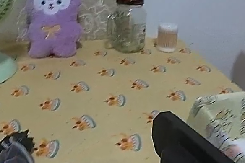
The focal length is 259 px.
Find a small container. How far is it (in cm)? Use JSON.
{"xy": [168, 37], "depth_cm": 66.1}
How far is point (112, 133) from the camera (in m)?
0.38
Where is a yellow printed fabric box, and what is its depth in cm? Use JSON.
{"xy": [237, 114], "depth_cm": 29.9}
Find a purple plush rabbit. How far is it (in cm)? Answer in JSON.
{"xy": [54, 15], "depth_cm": 59.4}
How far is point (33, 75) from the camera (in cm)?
54.9
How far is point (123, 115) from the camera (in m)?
0.42
